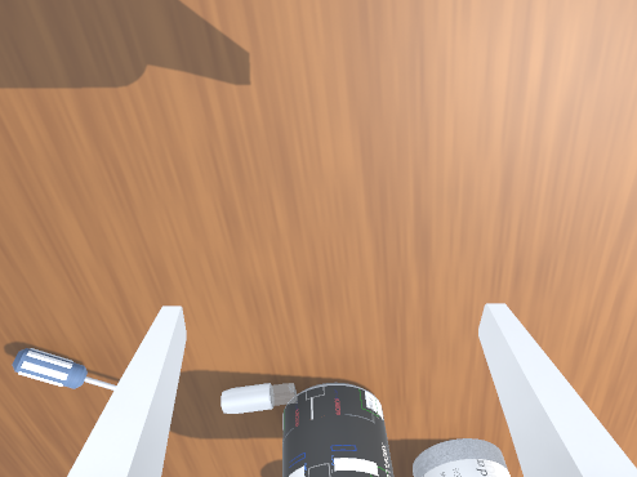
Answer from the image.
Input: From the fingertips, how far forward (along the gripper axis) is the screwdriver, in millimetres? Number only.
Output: 99
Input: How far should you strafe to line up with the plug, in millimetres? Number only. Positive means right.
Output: -36
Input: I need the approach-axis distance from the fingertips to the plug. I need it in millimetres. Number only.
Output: 101
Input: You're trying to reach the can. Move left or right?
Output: right
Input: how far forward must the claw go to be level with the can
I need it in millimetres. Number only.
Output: 70
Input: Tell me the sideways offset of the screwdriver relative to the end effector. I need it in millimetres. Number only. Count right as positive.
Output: -151
